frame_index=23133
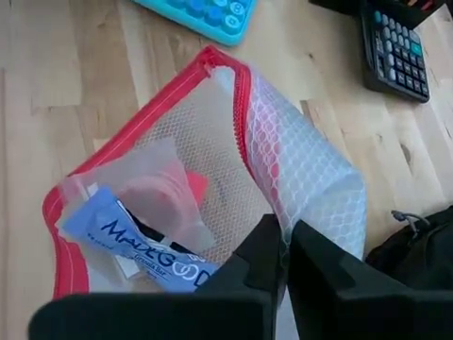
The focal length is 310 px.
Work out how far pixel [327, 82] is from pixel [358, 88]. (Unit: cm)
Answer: ~4.8 cm
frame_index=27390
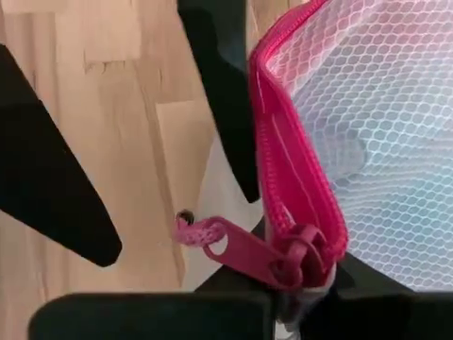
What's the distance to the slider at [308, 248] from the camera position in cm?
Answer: ~6.2 cm
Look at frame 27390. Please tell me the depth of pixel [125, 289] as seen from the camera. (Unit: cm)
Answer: ~20.8 cm
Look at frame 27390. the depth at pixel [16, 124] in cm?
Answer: ~8.6 cm
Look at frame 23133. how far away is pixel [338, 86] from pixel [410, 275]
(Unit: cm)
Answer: ~23.8 cm
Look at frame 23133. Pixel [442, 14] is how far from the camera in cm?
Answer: ~49.3 cm
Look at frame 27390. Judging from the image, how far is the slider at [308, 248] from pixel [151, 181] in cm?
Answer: ~17.1 cm
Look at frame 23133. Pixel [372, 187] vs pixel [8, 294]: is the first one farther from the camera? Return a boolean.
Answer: True
